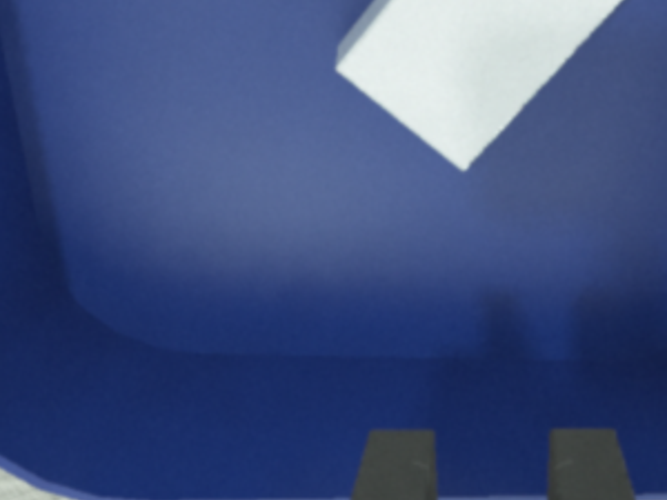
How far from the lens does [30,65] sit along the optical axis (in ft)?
0.731

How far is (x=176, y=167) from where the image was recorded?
235 mm

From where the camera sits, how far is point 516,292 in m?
0.251

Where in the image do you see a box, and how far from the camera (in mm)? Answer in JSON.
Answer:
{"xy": [492, 7], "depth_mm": 183}

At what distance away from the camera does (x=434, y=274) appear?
9.81 inches

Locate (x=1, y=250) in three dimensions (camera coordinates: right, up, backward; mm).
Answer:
(-87, 0, -222)

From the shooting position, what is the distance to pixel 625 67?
0.212 m

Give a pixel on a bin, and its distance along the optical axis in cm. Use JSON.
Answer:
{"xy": [334, 272], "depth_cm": 25.0}

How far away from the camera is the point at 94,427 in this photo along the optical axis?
228mm

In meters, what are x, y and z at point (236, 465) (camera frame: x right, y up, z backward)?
(-0.027, -0.062, -0.221)

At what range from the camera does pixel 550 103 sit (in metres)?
0.219

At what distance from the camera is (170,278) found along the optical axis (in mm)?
254
